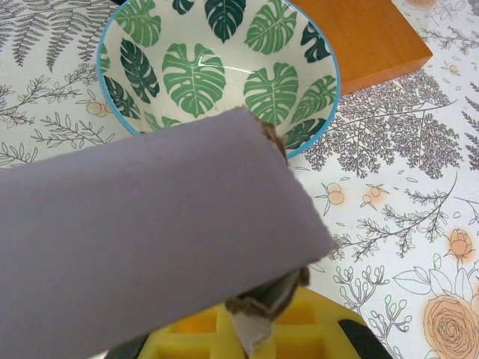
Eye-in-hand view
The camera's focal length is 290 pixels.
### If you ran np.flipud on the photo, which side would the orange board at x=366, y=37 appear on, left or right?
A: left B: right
B

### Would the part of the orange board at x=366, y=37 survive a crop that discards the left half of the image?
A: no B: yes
B

